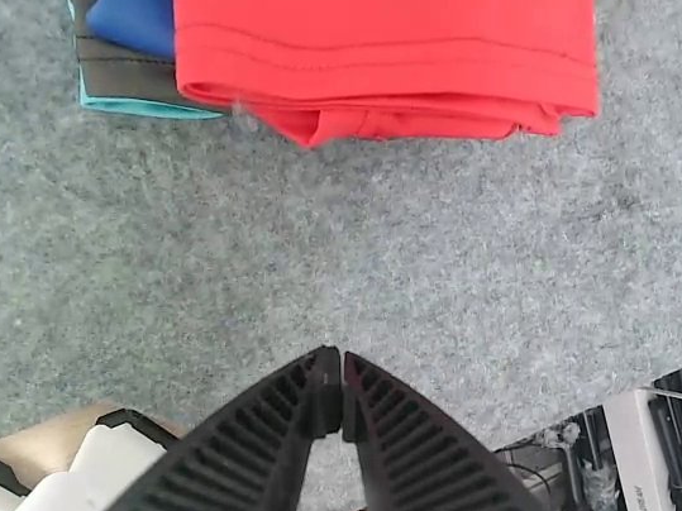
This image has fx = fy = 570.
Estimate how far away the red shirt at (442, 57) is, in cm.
18.2
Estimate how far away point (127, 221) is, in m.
0.232
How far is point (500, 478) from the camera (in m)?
0.091
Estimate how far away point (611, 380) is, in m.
0.308
